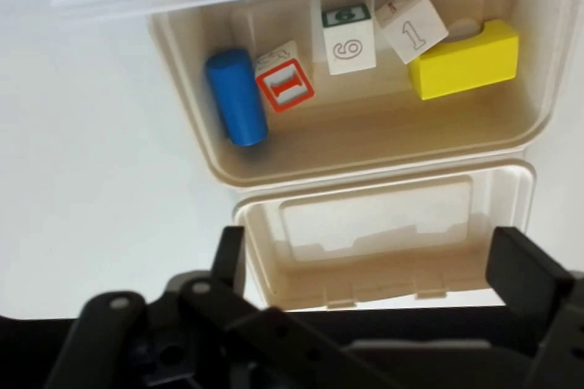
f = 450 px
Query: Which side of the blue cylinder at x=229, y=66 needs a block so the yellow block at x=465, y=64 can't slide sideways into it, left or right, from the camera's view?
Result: right
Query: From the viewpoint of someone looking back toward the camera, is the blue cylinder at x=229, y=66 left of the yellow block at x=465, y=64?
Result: no
